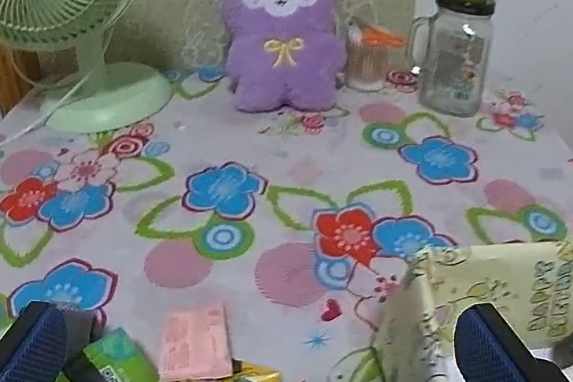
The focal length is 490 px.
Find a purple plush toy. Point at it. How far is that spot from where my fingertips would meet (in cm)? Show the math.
Where the fingertips would meet: pixel (264, 304), depth ≈ 12.9 cm
Purple plush toy: pixel (279, 2), depth ≈ 54.1 cm
Ahead = object depth − fingertip depth = 54.1 − 12.9 = 41.2 cm
Right of the fingertips ≈ 2.1 cm
Down from the fingertips ≈ -23.2 cm
Distance = √(ahead² + right² + down²) = √(41.2² + 2.1² + (-23.2)²) = 47.3 cm
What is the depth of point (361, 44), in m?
0.580
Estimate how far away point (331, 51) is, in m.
0.556
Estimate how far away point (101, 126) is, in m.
0.545
